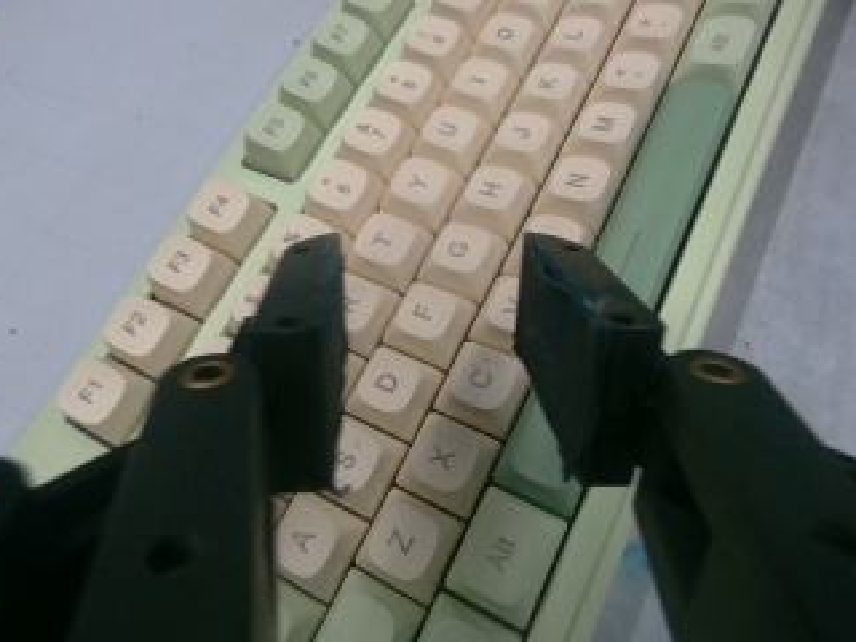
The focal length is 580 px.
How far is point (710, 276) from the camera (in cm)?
13.6
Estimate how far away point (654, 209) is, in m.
0.137
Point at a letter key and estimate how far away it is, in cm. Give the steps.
Pixel: (423, 314)
Edges: (414, 354), (445, 292)
Apparent size = sqrt((445 - 414)^2 + (354 - 292)^2) = 69 px
Real size ≈ 1.6 cm
Depth = focal length * real size / apparent size = 580 * 1.6 / 69 = 13.4 cm
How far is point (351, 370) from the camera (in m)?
0.137
